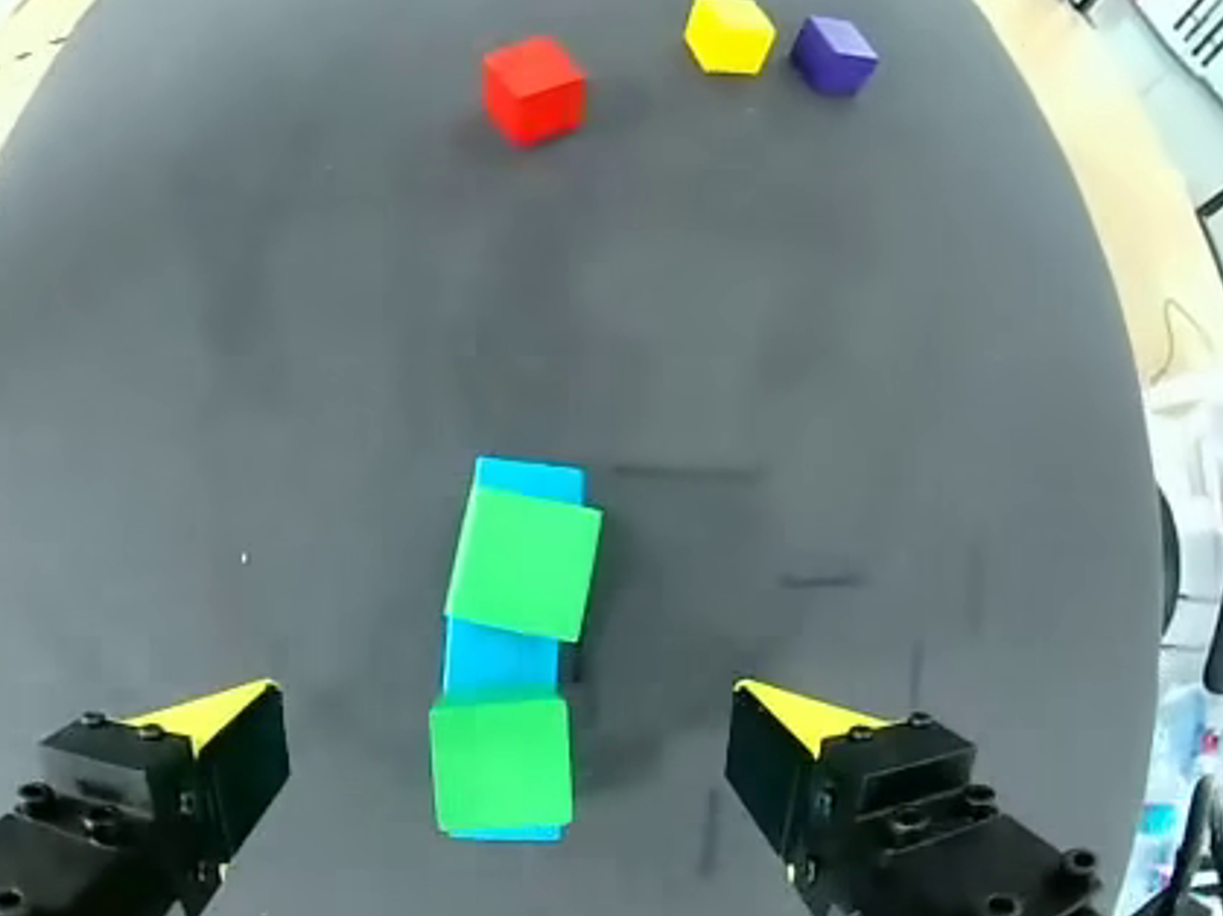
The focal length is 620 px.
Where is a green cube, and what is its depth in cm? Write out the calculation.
Location: (526, 552)
Edges: (459, 551), (591, 577)
Apparent size = sqrt((591 - 459)^2 + (577 - 551)^2) = 135 px
Physical size ≈ 2.9 cm
Distance from the camera = focal length * physical size / apparent size = 620 * 2.9 / 135 = 13.3 cm
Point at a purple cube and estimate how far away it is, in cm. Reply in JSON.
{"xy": [833, 56], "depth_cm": 22.0}
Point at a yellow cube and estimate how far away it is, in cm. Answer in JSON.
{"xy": [728, 30], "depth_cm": 21.5}
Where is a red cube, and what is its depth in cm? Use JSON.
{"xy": [532, 80], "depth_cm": 19.7}
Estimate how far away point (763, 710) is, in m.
0.09
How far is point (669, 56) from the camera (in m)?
0.24
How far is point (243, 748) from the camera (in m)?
0.08
